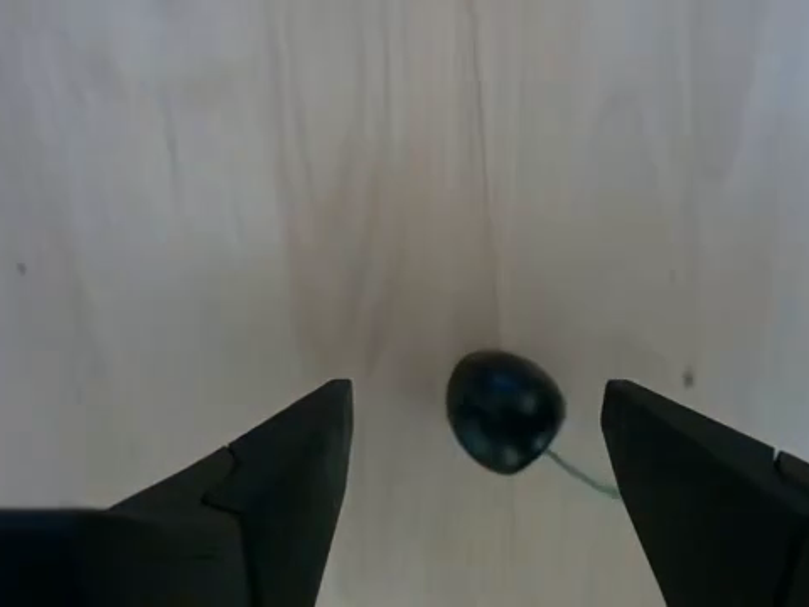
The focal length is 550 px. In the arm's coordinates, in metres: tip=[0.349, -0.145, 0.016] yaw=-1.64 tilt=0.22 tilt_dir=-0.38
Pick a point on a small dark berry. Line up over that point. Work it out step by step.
Small dark berry: at (506, 410)
Where the gripper would land: (464, 403)
Offset right in the picture ≈ 0.008 m
Offset up in the picture ≈ -0.001 m
Picture right, in the arm's axes = (cos(yaw), sin(yaw)) = (cos(-1.64), sin(-1.64)) = (-0.069, -0.998)
Picture up, in the arm's axes = (-sin(yaw), cos(yaw)) = (0.998, -0.069)
Move = offset right × picture right + offset up × picture up = 0.008 × (-0.069, -0.998) + (-0.001) × (0.998, -0.069) = (-0.002, -0.008) m
New position = tip + move = (0.349, -0.145) + (-0.002, -0.008) = (0.347, -0.153) m
Length of the move = √((-0.002)² + (-0.008)²) = 0.008 m
Already lined up (within 0.02 m)? 0.008 < 0.02, so yes
